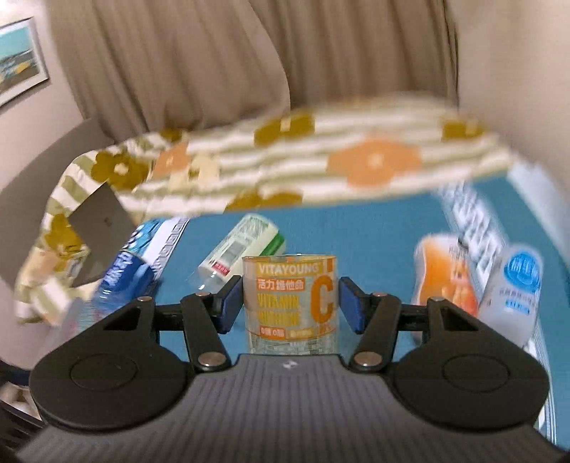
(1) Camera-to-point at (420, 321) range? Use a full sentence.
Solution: Relative to the camera, the point at (420, 321) sits at a depth of 3 in.
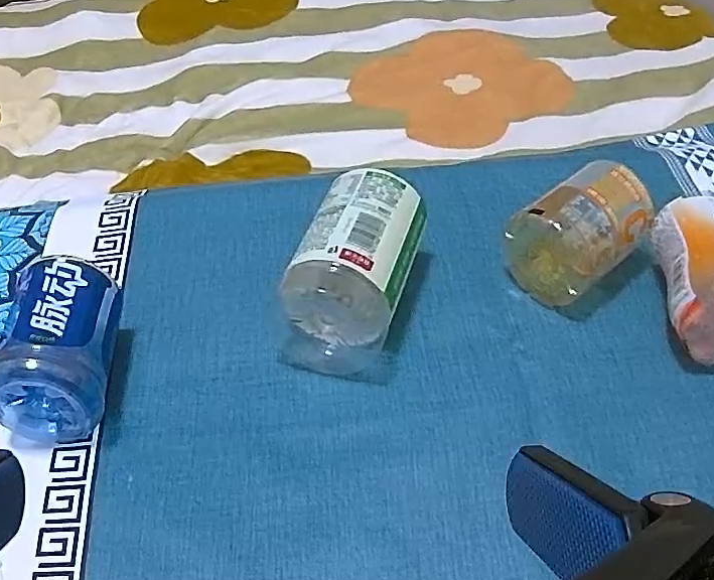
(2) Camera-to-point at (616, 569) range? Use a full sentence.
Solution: Relative to the camera, the point at (616, 569) sits at a depth of 3 in.
